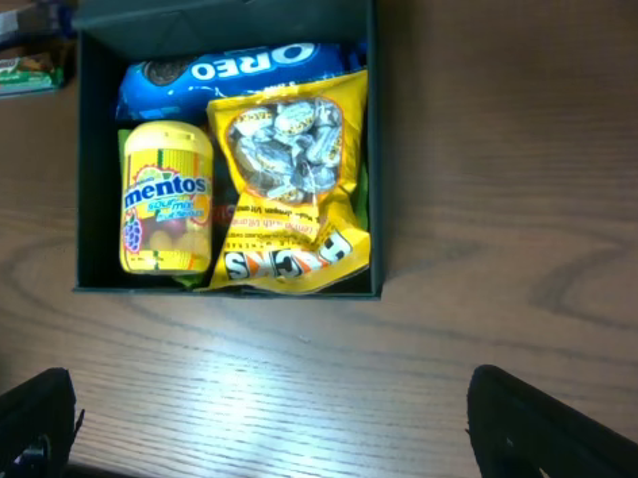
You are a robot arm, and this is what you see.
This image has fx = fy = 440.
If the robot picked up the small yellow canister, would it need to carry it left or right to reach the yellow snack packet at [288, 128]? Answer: right
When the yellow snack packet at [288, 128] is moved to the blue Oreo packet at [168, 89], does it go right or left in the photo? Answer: left
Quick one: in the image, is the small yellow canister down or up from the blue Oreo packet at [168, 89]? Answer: down
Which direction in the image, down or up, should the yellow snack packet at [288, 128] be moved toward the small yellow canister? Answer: down
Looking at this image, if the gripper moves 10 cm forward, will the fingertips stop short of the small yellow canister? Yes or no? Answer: yes
